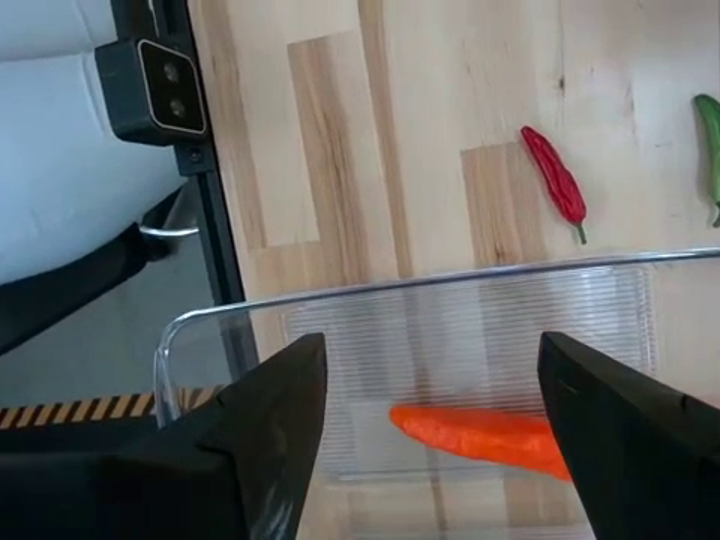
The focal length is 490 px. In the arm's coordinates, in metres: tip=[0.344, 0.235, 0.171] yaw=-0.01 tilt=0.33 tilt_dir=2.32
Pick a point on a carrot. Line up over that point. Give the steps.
Carrot: at (488, 435)
Where the gripper would land: (477, 271)
Error right in the picture ≈ 0.009 m
Error up in the picture ≈ -0.092 m
Picture right, in the arm's axes = (cos(yaw), sin(yaw)) = (cos(-0.01), sin(-0.01)) = (1.000, -0.010)
Picture up, in the arm's axes = (-sin(yaw), cos(yaw)) = (0.010, 1.000)
Move = error right · picture right + error up · picture up = 0.009 · (1.000, -0.010) + (-0.092) · (0.010, 1.000) = (0.008, -0.092) m
Target = tip + move = (0.344, 0.235) + (0.008, -0.092) = (0.352, 0.143) m
Distance to move = √(0.008² + (-0.092)²) = 0.092 m
Already lined up (within 0.02 m)? 0.092 ≥ 0.02, so no
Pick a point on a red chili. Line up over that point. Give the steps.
Red chili: at (560, 182)
Where the gripper would land: (477, 271)
Error right in the picture ≈ 0.041 m
Error up in the picture ≈ 0.047 m
Picture right, in the arm's axes = (cos(yaw), sin(yaw)) = (cos(-0.01), sin(-0.01)) = (1.000, -0.010)
Picture up, in the arm's axes = (-sin(yaw), cos(yaw)) = (0.010, 1.000)
Move = error right · picture right + error up · picture up = 0.041 · (1.000, -0.010) + 0.047 · (0.010, 1.000) = (0.041, 0.047) m
Target = tip + move = (0.344, 0.235) + (0.041, 0.047) = (0.385, 0.282) m
Distance to move = √(0.041² + 0.047²) = 0.062 m
Already lined up (within 0.02 m)? 0.062 ≥ 0.02, so no
